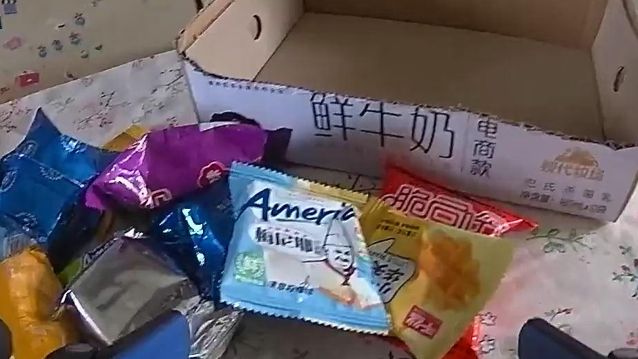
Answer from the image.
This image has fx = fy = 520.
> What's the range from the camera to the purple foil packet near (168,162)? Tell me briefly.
About 25.6 centimeters.
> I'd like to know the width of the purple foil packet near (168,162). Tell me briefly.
That'd be about 3.7 centimeters.
